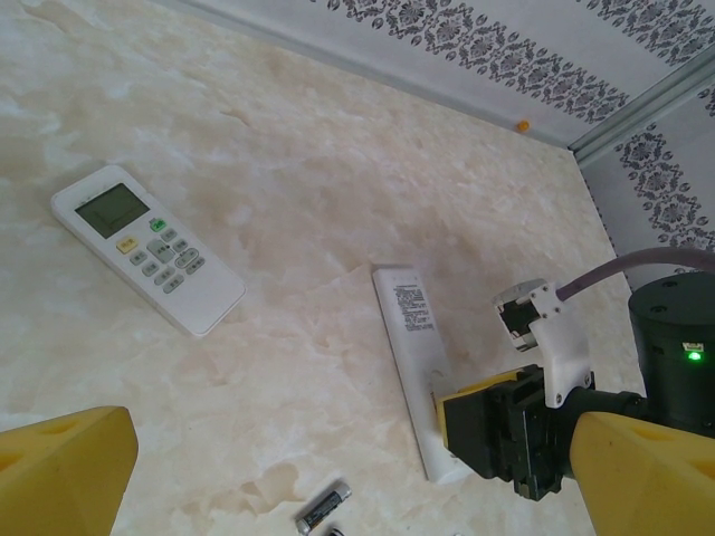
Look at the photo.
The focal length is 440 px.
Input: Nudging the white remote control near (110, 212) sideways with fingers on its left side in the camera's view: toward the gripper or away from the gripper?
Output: Toward the gripper
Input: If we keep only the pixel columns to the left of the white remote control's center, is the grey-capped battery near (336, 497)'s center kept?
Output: No
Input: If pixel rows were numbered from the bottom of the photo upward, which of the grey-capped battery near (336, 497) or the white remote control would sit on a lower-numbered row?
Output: The grey-capped battery
